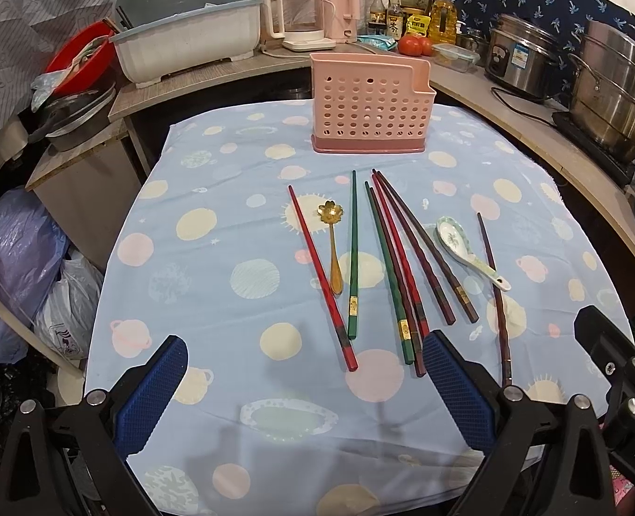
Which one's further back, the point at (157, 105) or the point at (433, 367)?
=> point at (157, 105)
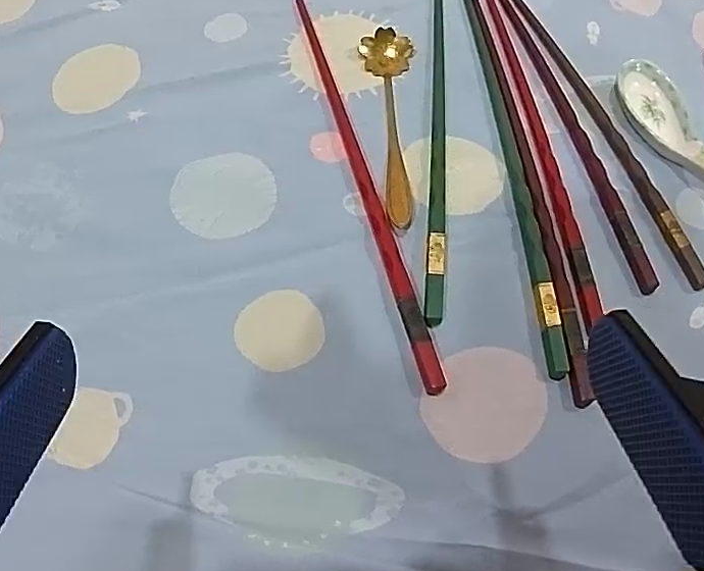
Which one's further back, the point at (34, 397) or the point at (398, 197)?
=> point at (398, 197)
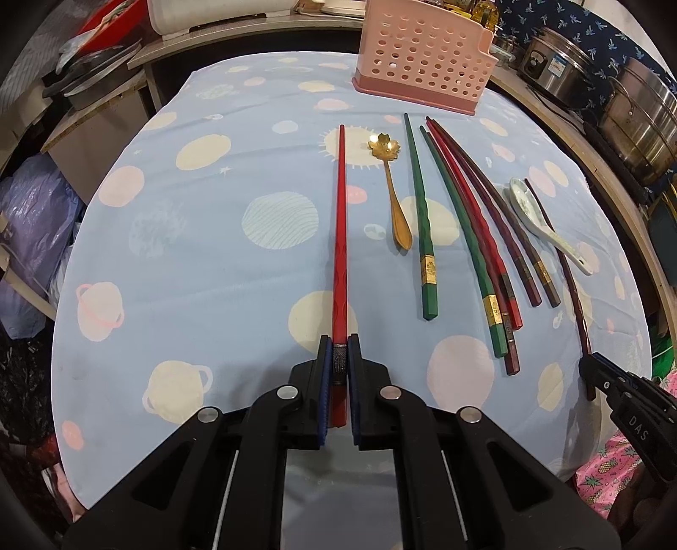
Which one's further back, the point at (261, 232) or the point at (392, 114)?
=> point at (392, 114)
